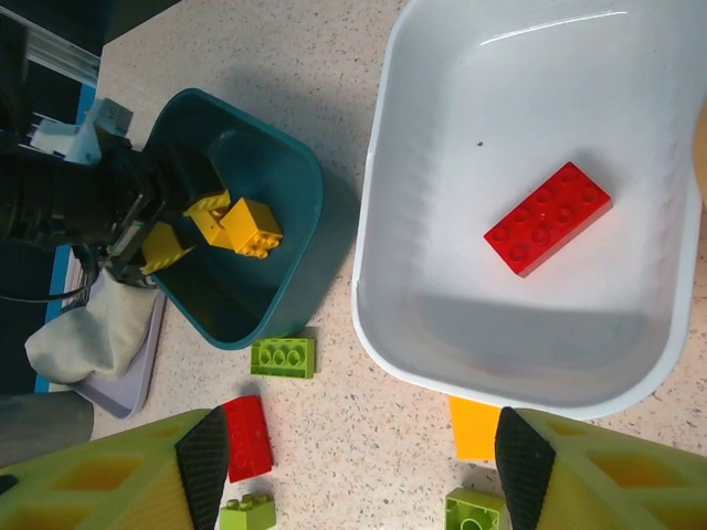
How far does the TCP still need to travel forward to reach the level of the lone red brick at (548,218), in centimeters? Around 16.3cm to go.
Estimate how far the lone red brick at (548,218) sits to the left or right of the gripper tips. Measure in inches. Close to 4.2in right.
